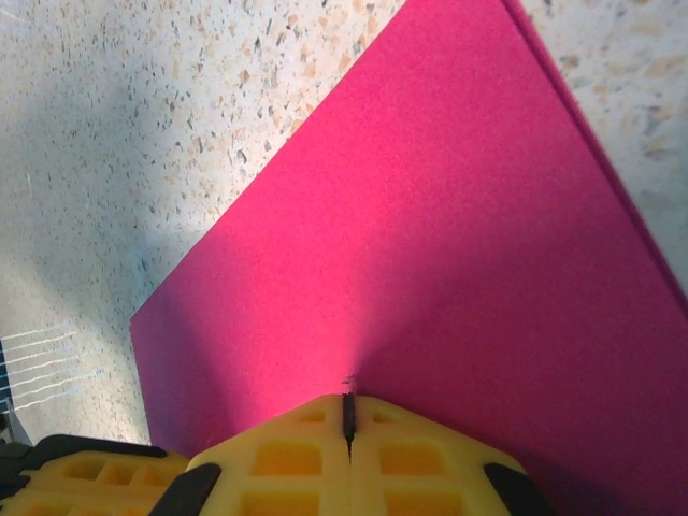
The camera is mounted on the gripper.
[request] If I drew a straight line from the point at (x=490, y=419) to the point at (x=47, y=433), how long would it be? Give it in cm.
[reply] 48.4 cm
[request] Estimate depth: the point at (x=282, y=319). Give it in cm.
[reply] 10.8 cm
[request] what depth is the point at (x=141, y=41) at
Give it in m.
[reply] 0.140 m
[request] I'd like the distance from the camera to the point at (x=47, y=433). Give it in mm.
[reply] 409 mm
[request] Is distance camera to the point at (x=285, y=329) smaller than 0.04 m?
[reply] No
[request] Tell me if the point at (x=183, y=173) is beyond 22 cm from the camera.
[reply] No
